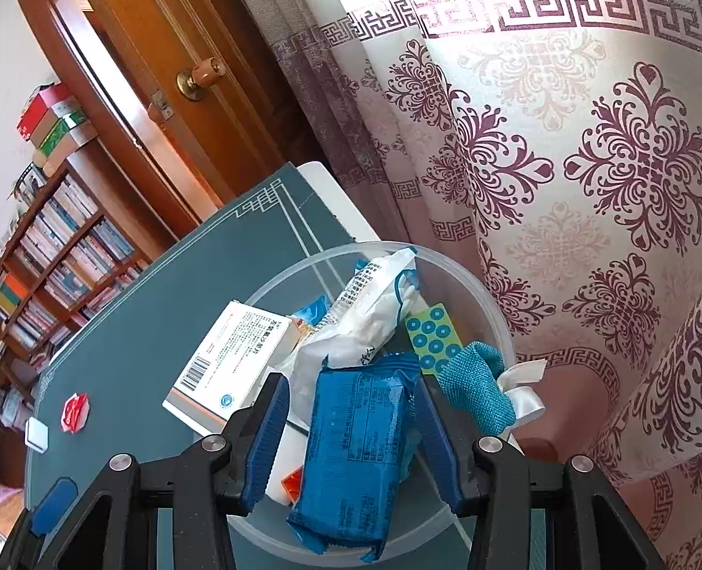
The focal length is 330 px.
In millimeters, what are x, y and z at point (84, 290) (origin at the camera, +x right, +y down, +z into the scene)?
(-1326, 14, 1224)

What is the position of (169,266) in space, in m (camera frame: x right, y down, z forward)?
(-0.292, -0.031, 0.465)

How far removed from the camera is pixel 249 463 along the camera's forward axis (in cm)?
7.1

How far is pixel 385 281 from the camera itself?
0.201 metres

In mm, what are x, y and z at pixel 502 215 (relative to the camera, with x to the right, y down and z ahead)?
(116, -54, 228)

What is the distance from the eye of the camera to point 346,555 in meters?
0.118

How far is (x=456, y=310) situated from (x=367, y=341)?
6.8 centimetres

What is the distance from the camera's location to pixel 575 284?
0.825 feet

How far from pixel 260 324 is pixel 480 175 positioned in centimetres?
19.3

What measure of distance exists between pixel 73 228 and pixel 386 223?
52.26 inches

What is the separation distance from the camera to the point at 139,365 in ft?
1.118

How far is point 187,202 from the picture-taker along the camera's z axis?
4.278ft

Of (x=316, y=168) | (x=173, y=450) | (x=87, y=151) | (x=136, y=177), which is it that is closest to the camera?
(x=173, y=450)

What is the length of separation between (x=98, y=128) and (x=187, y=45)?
2.892ft

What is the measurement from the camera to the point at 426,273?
0.227 meters

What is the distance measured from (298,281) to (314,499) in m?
0.184

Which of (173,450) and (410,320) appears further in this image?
(173,450)

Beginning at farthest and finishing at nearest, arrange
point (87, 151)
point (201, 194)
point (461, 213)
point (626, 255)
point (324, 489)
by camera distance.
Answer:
point (201, 194) > point (87, 151) > point (461, 213) > point (626, 255) > point (324, 489)

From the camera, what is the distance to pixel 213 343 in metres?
0.223

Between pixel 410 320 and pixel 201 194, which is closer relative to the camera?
pixel 410 320

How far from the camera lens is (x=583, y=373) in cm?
35.3

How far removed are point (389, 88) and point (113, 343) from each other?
568mm

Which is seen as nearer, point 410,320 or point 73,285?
point 410,320
